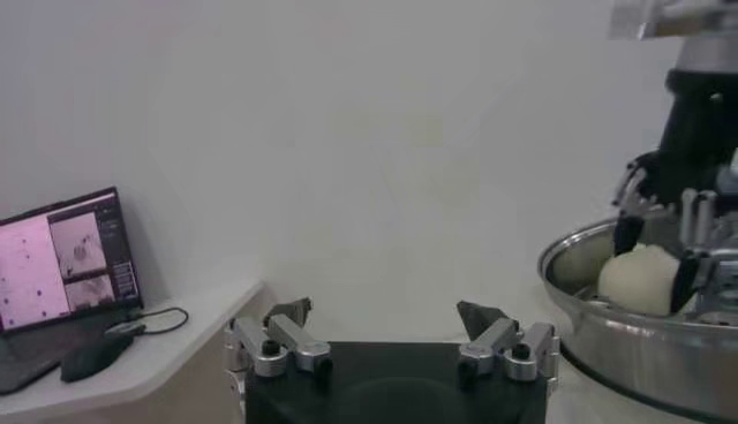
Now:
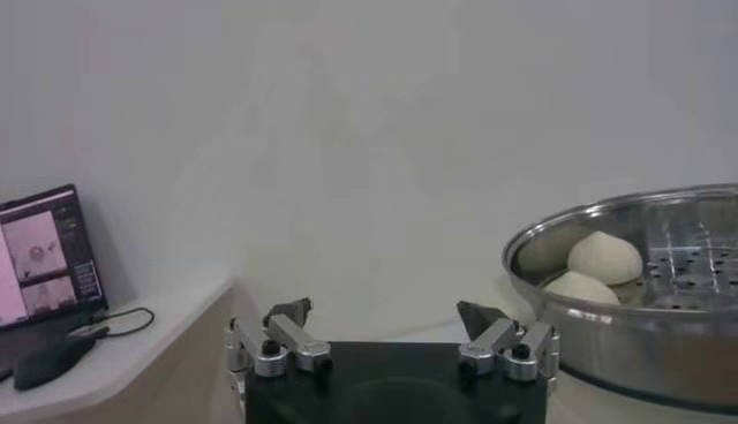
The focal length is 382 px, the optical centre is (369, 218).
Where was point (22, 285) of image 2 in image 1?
[65, 282]
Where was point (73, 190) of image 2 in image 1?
[114, 193]
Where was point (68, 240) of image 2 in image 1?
[109, 240]
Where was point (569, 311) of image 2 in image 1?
[607, 323]
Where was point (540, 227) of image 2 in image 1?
[576, 237]
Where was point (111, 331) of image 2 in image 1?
[148, 329]
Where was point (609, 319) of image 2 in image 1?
[652, 333]
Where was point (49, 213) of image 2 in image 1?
[92, 214]
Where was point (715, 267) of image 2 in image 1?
out of view
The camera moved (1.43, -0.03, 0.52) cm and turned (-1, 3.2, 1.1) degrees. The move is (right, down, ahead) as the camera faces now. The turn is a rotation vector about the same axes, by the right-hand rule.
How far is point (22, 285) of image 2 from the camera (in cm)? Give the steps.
In image 1: (65, 282)
Lens distortion: small
Corrected for the turn = (65, 282) rotated by (1, -3.2, -1.1) degrees = (31, 284)
Parallax in x = 31 - 22 = 9 px, too small to triangulate
Depth by eye ≈ 73.1 cm
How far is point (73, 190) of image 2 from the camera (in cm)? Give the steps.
In image 1: (114, 193)
Lens distortion: small
Corrected for the turn = (114, 193) rotated by (1, -3.2, -1.1) degrees = (81, 190)
Parallax in x = 81 - 73 = 8 px, too small to triangulate
Depth by eye ≈ 71.4 cm
